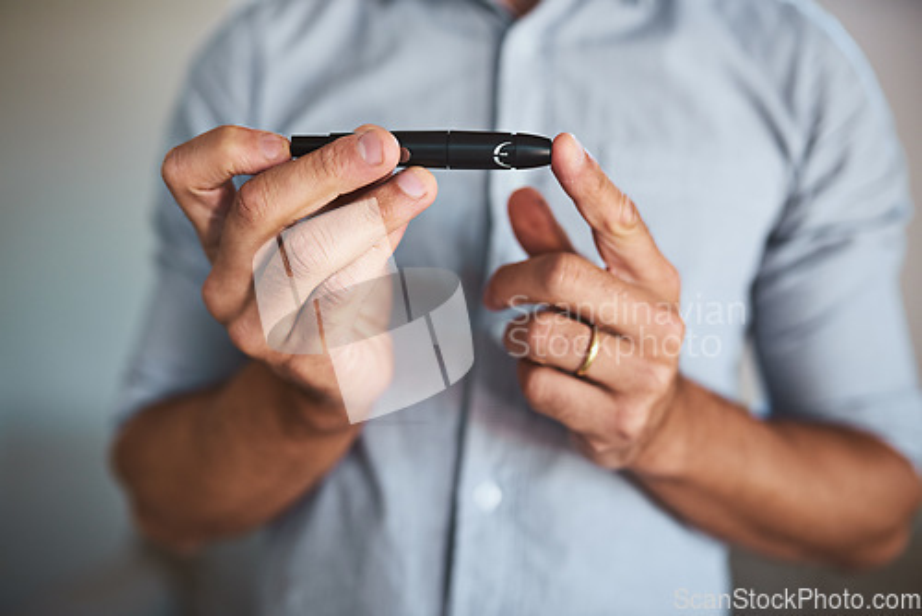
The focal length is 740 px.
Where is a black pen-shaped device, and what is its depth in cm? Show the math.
Location: (454, 148)
Edge pixels: (292, 142), (550, 154)
Span in pixels = sqrt((550 - 292)**2 + (154 - 142)**2) = 258 px
True span ~ 10.8 cm
Depth = focal length * true span / span in pixels = 740 * 10.8 / 258 = 31.0 cm
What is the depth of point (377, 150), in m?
0.291
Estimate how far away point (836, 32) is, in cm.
39.8
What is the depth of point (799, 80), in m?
0.400
